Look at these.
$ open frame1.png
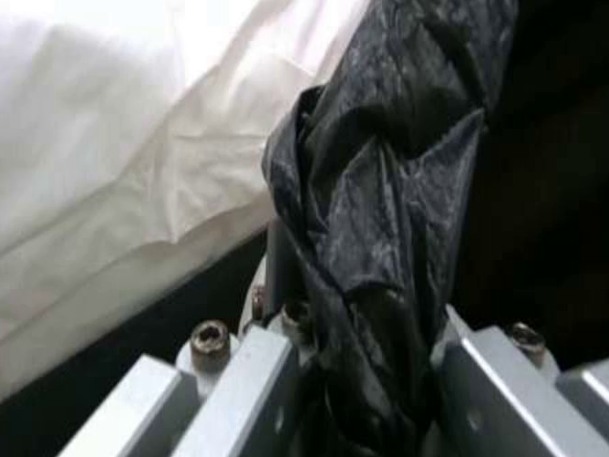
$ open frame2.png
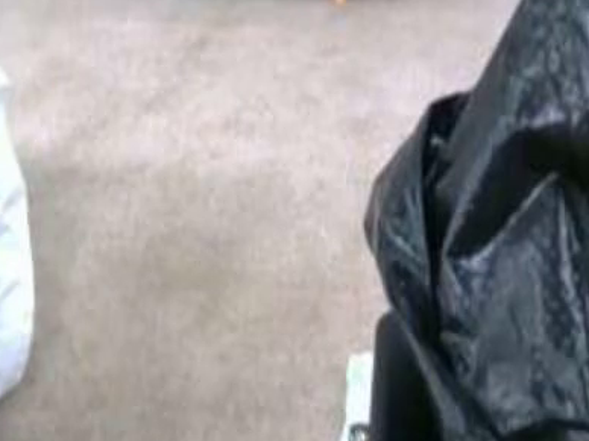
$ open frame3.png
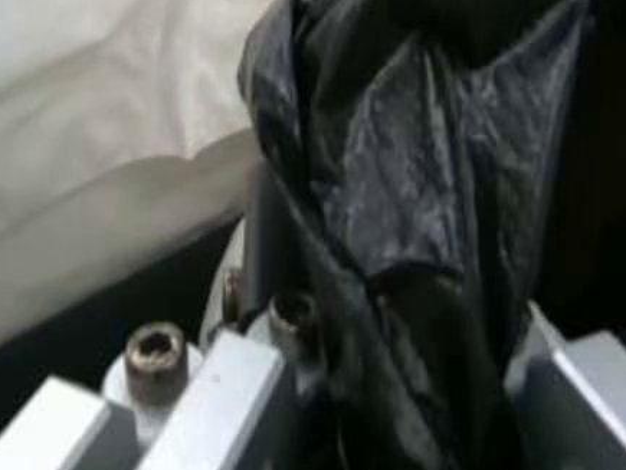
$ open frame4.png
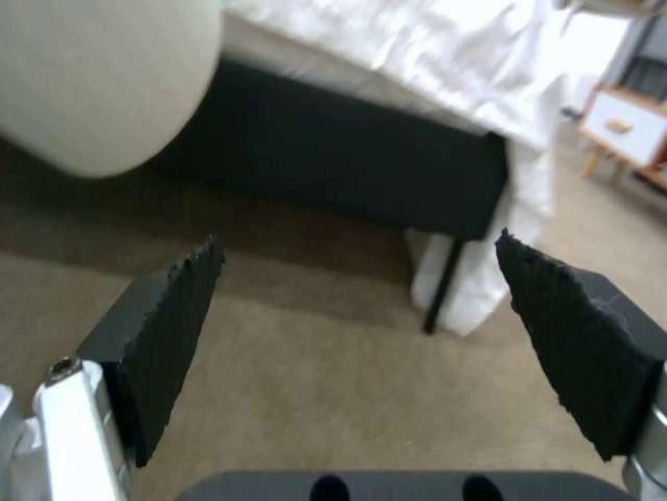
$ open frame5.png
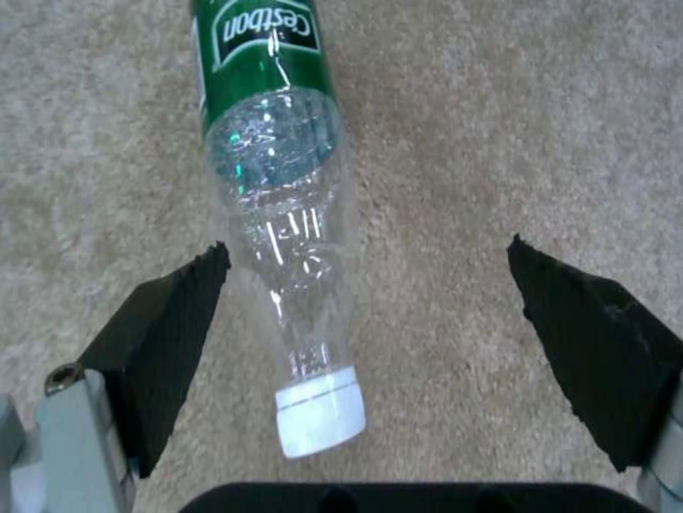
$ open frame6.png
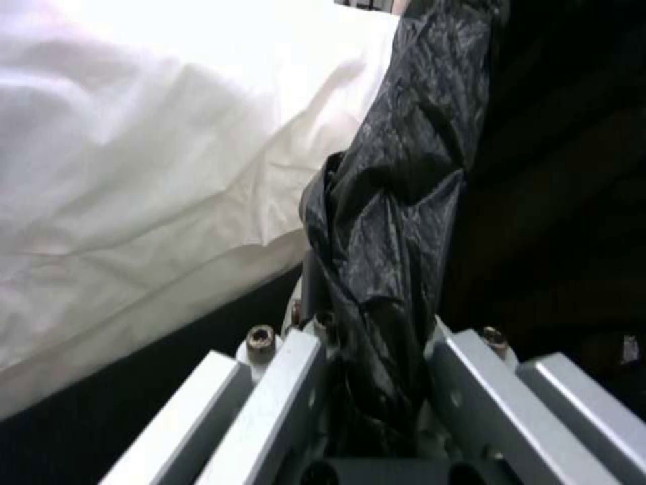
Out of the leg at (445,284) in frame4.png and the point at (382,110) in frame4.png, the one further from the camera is the leg at (445,284) in frame4.png.
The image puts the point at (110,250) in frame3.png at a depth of 0.34 meters.
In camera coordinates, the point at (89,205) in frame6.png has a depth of 0.22 meters.
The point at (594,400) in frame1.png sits 0.08 meters from the camera.
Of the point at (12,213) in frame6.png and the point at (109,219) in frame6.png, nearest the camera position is the point at (12,213) in frame6.png.
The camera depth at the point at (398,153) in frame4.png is 0.55 meters.
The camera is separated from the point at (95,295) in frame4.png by 0.60 meters.
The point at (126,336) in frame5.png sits 0.08 meters from the camera.
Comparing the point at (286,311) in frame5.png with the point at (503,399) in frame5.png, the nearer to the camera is the point at (286,311) in frame5.png.
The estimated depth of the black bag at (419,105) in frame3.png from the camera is 0.10 meters.
